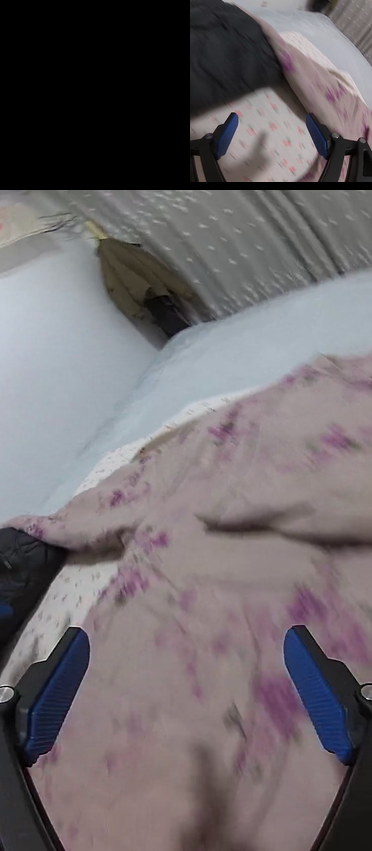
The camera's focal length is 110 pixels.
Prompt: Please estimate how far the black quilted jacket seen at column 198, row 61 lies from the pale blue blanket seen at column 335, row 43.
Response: 30.4 in

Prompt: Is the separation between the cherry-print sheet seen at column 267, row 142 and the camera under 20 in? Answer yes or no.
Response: yes

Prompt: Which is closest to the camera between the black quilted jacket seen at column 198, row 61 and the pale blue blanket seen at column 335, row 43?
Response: the black quilted jacket

